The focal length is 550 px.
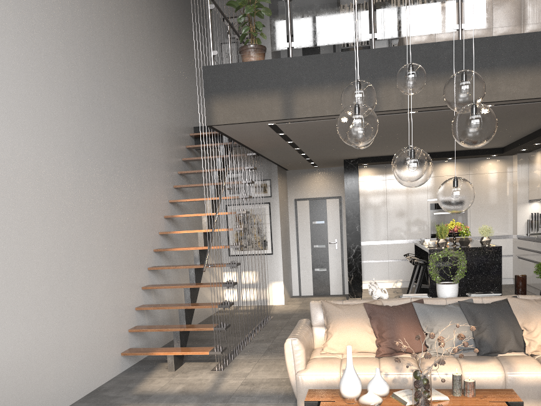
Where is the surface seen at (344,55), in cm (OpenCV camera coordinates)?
(74, -144, 570)

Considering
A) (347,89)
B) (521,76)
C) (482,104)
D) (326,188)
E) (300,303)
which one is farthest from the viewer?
(326,188)

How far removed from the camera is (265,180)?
413 inches

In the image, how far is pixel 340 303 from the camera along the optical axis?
17.2 ft

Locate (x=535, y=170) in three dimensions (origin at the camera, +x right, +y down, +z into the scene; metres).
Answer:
(4.37, -0.53, 9.13)

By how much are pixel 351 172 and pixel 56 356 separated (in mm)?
6506

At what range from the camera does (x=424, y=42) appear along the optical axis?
5687 millimetres

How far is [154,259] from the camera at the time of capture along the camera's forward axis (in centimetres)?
728

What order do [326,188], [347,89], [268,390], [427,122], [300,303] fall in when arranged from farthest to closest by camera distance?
1. [326,188]
2. [300,303]
3. [427,122]
4. [268,390]
5. [347,89]

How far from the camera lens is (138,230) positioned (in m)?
6.88

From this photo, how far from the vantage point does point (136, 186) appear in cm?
695

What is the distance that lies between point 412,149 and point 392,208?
7.01 metres

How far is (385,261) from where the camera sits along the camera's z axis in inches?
402

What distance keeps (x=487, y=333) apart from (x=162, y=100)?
553 cm

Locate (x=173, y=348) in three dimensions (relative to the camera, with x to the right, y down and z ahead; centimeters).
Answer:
(-112, 167, 613)

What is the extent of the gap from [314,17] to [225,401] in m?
3.89

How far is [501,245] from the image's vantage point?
32.3ft

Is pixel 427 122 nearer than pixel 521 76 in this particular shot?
No

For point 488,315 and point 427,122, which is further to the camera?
point 427,122

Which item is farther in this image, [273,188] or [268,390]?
[273,188]

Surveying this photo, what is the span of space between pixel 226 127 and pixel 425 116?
215 cm

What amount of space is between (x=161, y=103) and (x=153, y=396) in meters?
4.43

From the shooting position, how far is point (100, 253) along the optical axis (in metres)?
5.84
